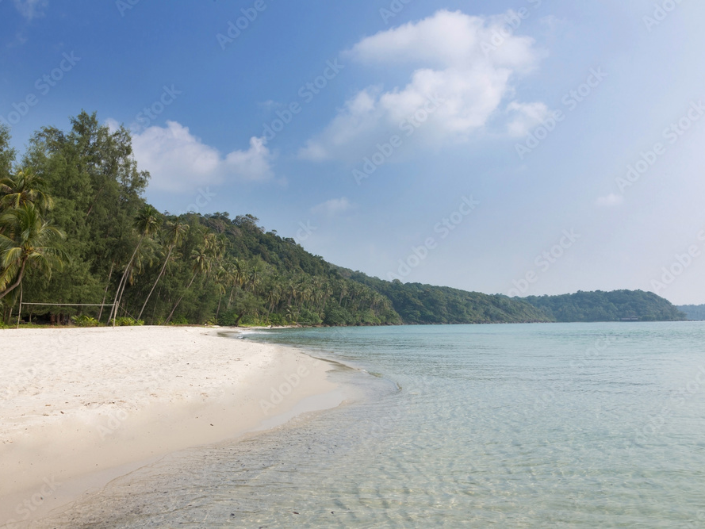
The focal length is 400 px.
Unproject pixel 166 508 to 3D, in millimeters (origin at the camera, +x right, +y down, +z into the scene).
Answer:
(-2010, 2646, 4321)

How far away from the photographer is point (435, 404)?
1060cm

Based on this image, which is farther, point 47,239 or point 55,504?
point 47,239

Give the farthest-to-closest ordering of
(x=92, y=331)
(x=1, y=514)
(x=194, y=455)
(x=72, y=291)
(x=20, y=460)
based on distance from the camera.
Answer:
(x=72, y=291) > (x=92, y=331) > (x=194, y=455) > (x=20, y=460) > (x=1, y=514)

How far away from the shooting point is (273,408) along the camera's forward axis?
9731 millimetres

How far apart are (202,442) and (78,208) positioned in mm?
37502

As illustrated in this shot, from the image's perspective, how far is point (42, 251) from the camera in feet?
84.6

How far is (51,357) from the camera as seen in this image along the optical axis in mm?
12687

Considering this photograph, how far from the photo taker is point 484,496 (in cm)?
502

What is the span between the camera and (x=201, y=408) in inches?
342

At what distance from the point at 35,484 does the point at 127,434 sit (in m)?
1.88

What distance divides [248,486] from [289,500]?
0.66 m

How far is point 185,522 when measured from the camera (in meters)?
4.04

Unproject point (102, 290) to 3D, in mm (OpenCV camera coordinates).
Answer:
(-25605, 2700, 40765)

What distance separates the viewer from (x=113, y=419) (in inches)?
267

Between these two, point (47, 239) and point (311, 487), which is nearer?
point (311, 487)

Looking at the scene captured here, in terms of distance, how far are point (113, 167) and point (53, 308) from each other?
1587 cm

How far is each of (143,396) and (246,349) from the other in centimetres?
1592

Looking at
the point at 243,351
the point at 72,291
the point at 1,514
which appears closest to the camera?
the point at 1,514

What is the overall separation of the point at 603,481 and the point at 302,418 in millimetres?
5683

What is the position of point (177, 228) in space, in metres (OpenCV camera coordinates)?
(-20.48, -4.15, 46.67)

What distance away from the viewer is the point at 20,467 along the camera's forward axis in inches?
191

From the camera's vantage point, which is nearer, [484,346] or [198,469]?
[198,469]
